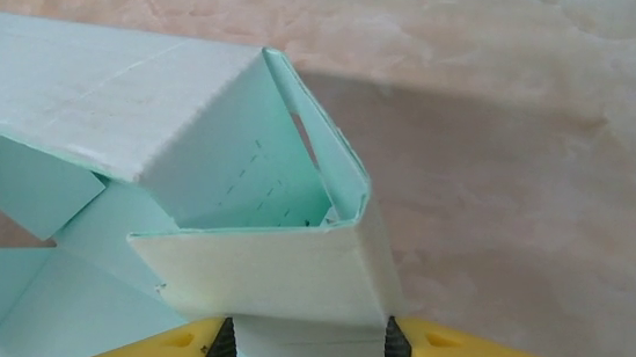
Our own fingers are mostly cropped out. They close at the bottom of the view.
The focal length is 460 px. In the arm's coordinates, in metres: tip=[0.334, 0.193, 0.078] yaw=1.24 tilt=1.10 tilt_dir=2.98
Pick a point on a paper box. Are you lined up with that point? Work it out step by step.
Paper box: at (183, 169)
Where the gripper would land if lowered vertically: (325, 352)
Gap right in the picture: about -0.012 m
Gap up in the picture: about 0.020 m
Picture right, in the arm's axes = (cos(yaw), sin(yaw)) = (cos(1.24), sin(1.24)) = (0.325, 0.946)
Picture up, in the arm's axes = (-sin(yaw), cos(yaw)) = (-0.946, 0.325)
Move = gap right * picture right + gap up * picture up = -0.012 * (0.325, 0.946) + 0.020 * (-0.946, 0.325) = (-0.023, -0.005) m
New position = tip + move = (0.334, 0.193) + (-0.023, -0.005) = (0.311, 0.188) m
Distance to move = sqrt((-0.023)^2 + (-0.005)^2) = 0.024 m
Lined up (within 0.02 m)? 0.024 >= 0.02, so no
